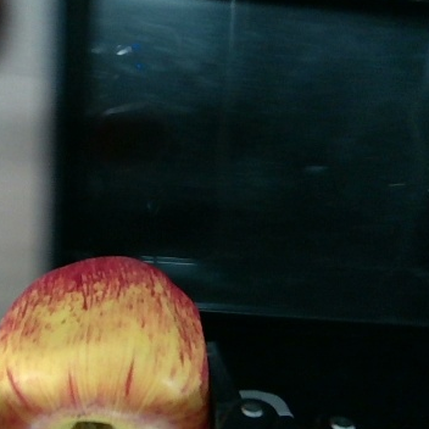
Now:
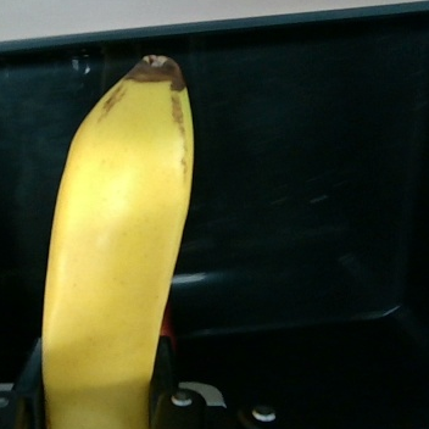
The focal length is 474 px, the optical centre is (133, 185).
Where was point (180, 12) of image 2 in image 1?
out of view
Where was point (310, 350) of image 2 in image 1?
[398, 349]
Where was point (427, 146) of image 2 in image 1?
out of view
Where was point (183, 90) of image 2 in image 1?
moved
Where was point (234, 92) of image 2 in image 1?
[382, 61]
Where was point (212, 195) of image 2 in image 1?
[332, 167]
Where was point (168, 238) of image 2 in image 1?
moved
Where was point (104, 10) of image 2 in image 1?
out of view
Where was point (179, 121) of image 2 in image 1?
moved
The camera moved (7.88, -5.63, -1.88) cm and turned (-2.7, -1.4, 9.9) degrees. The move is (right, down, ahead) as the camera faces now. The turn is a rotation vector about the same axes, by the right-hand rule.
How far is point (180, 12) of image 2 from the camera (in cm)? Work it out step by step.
Same point in image 1: out of view, so can't triangulate
Depth ~ 28.0 cm
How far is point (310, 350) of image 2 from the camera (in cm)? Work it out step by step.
Same point in image 1: (398, 349)
Lens distortion: small
Corrected for the turn = (398, 349) rotated by (2.7, 1.4, -9.9) degrees = (432, 278)
Parallax in x = 432 - 310 = 122 px
Pixels from centre = 432 - 133 = 299 px
Depth = (focal length * move right - pixels from centre * move ahead) / parallax = (474 * 7.88 - 299 * (-1.88)) / 122 = (3735.12 - (-562.12)) / 122 = 4297.24 / 122 = 35.2 cm
